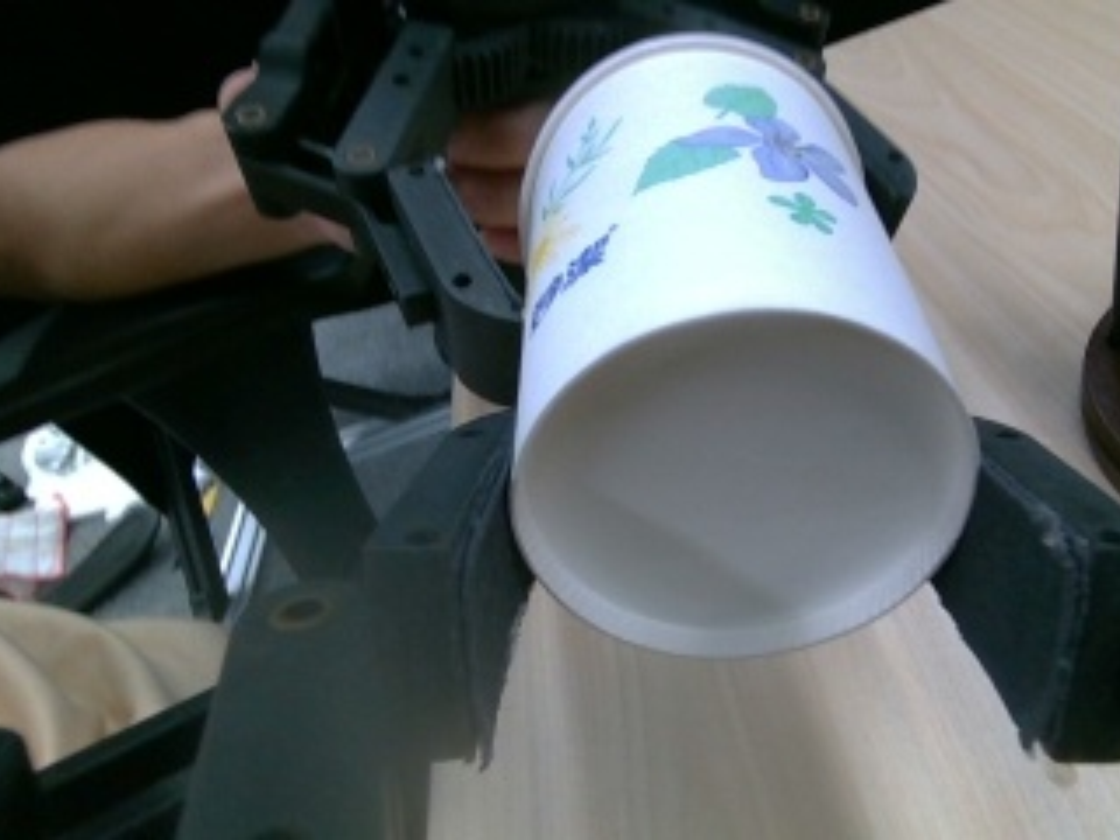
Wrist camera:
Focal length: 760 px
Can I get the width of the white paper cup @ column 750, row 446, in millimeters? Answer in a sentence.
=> A gripper closing on the white paper cup @ column 750, row 446 needs an opening of about 42 millimeters.
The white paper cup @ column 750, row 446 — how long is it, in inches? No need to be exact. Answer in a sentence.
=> A ruler laid along the white paper cup @ column 750, row 446 would read about 3 inches.
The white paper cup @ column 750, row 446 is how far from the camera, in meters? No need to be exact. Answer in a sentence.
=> The range from the camera to the white paper cup @ column 750, row 446 is 0.07 meters.
